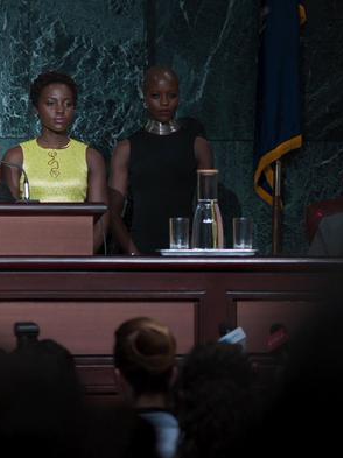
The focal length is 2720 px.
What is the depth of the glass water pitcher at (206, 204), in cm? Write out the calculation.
Opposite edges: (205, 169), (208, 249)
True size: about 32.5 cm
Size in the image = sqrt((208 - 205)^2 + (249 - 169)^2) = 80 px
Depth = focal length * true size / size in the image = 2720 * 32.5 / 80 = 1105.0 cm
